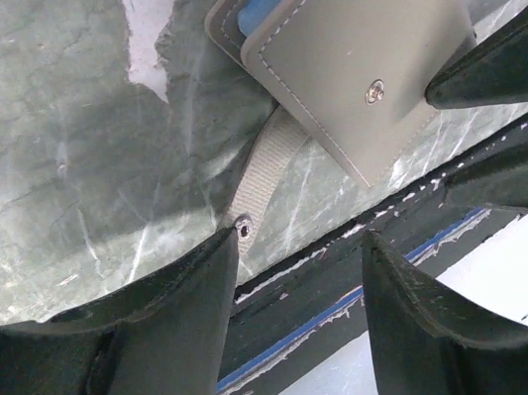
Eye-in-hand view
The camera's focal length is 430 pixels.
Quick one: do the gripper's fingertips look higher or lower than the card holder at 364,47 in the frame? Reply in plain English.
The gripper's fingertips are lower in the frame.
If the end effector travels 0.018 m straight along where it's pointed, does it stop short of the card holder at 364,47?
yes
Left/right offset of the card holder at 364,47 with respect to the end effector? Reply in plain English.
Roughly 0.020 m right for the card holder at 364,47.
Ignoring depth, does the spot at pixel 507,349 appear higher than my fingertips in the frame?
No.
